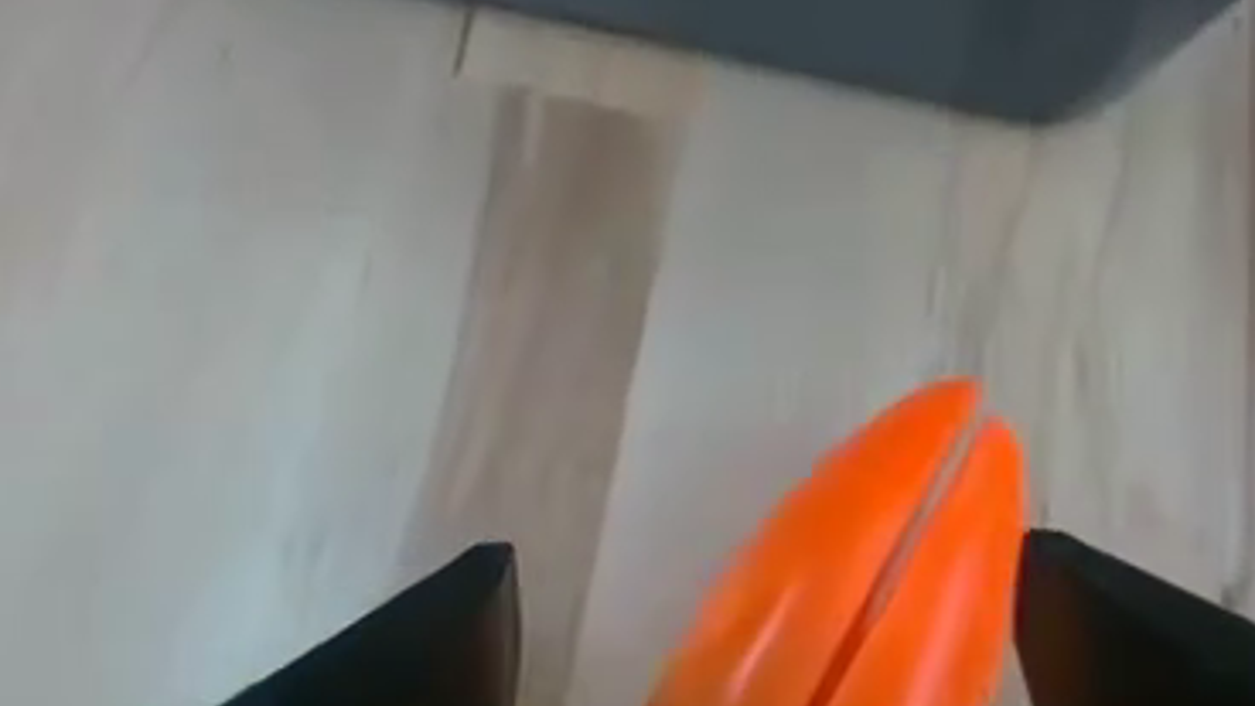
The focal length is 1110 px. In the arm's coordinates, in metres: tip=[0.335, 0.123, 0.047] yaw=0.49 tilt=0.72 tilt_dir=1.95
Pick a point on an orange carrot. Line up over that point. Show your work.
Orange carrot: at (861, 581)
Where the gripper would land: (725, 627)
Offset right in the image ≈ 0.015 m
Offset up in the image ≈ 0.005 m
Image right, in the arm's axes = (cos(yaw), sin(yaw)) = (cos(0.49), sin(0.49)) = (0.882, 0.471)
Image up, in the arm's axes = (-sin(yaw), cos(yaw)) = (-0.471, 0.882)
Move = offset right * image right + offset up * image up = 0.015 * (0.882, 0.471) + 0.005 * (-0.471, 0.882) = (0.011, 0.011) m
Target = tip + move = (0.335, 0.123) + (0.011, 0.011) = (0.346, 0.134) m
Distance to move = sqrt(0.011^2 + 0.011^2) = 0.016 m
Lined up to begin with (within 0.02 m)? 0.016 < 0.02, so yes
